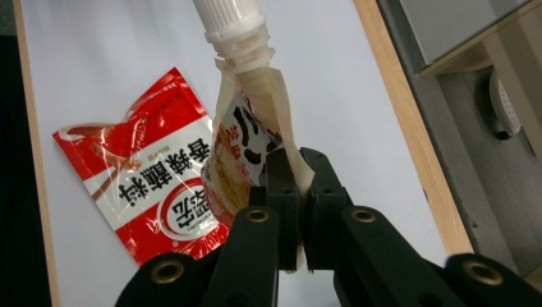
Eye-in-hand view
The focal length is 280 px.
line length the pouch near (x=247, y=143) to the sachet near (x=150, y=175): 0.215 metres.
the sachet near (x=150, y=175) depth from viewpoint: 0.304 metres.
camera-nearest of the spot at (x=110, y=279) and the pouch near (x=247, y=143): The pouch near (x=247, y=143).
